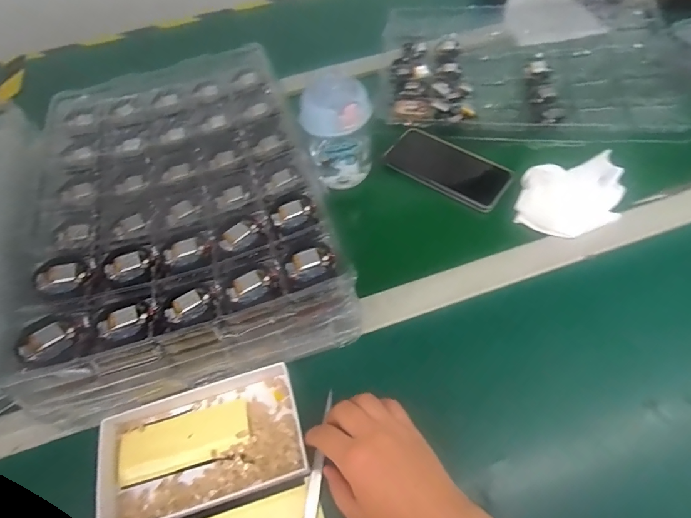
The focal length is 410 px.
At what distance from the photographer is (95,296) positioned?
37.9 cm

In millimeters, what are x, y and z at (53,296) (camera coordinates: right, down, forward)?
(-270, 34, 378)

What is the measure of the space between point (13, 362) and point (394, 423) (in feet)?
1.047

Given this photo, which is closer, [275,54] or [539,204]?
[539,204]

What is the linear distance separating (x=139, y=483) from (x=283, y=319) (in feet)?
0.638

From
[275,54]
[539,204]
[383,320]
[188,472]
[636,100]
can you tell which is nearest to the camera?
[188,472]

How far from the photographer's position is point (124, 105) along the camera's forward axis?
0.563 metres

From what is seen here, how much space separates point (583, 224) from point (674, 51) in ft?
1.230

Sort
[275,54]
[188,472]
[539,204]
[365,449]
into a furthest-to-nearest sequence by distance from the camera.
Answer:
[275,54] > [539,204] > [188,472] > [365,449]

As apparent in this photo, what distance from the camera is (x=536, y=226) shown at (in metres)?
0.498

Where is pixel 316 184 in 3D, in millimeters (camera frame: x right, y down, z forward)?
(-36, -93, 509)

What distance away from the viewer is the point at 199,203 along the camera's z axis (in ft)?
1.534

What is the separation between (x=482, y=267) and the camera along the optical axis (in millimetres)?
463

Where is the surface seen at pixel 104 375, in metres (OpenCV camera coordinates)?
(-0.200, 0.097, 0.340)

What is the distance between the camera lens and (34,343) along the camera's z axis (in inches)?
13.46

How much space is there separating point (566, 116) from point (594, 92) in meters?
0.073

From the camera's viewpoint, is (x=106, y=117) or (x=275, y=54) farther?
(x=275, y=54)

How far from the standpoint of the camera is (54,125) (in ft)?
1.735

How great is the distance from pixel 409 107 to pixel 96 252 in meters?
0.465

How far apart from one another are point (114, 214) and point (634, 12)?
0.856 metres

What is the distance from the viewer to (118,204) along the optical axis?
464mm

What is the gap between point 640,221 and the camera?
48.8 centimetres

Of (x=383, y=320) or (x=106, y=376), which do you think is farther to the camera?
(x=383, y=320)
